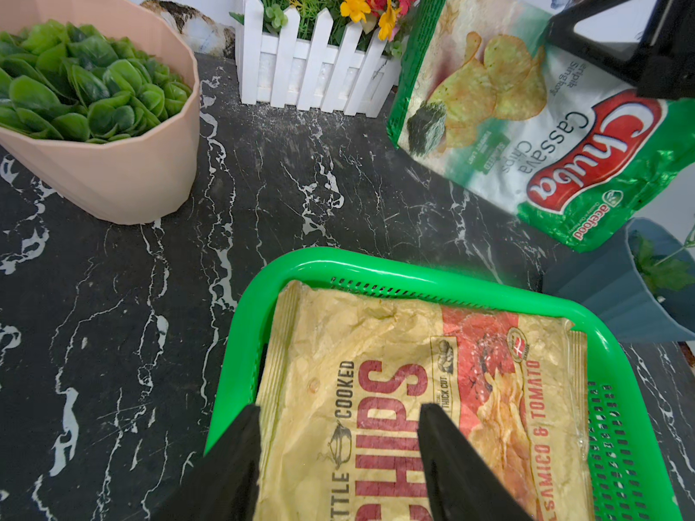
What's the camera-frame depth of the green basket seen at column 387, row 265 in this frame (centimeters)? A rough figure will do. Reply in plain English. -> The green basket seen at column 387, row 265 sits 24 centimeters from the camera.
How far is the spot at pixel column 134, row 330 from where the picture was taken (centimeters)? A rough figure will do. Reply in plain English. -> The distance from the camera to the spot at pixel column 134, row 330 is 25 centimeters.
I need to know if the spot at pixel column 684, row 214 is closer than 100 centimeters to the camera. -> Yes.
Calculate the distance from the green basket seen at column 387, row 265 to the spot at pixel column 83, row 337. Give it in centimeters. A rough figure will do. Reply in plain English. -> The distance of the green basket seen at column 387, row 265 from the spot at pixel column 83, row 337 is about 25 centimeters.
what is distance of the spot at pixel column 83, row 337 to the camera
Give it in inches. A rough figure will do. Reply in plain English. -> The spot at pixel column 83, row 337 sits 9 inches from the camera.
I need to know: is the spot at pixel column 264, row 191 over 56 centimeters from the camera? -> No.
